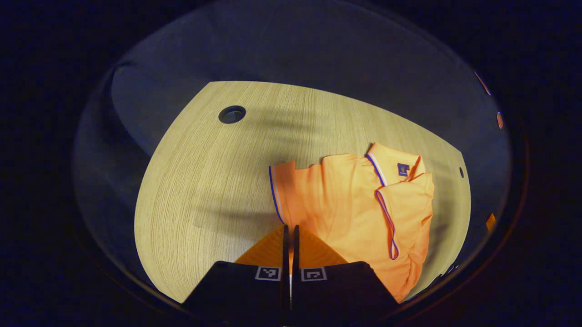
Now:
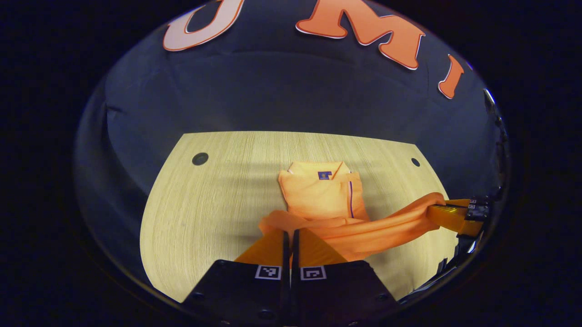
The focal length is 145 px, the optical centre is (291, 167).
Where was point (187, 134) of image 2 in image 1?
[215, 82]
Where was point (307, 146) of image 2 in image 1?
[383, 124]
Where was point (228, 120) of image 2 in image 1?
[284, 66]
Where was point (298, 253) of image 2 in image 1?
on the gripper
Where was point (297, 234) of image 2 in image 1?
on the gripper
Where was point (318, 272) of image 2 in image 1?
on the gripper
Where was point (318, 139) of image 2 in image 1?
[390, 118]
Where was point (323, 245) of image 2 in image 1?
on the gripper
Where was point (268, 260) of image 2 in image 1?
on the gripper
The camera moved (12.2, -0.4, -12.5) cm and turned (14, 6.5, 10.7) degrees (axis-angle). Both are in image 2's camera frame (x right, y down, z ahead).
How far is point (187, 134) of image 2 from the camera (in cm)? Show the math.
Same point in image 1: (215, 82)
Lens distortion: too large to triangulate
Estimated depth ~ 49.3 cm
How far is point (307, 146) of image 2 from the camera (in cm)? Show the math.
Same point in image 1: (383, 124)
Lens distortion: too large to triangulate
Estimated depth ~ 48.9 cm
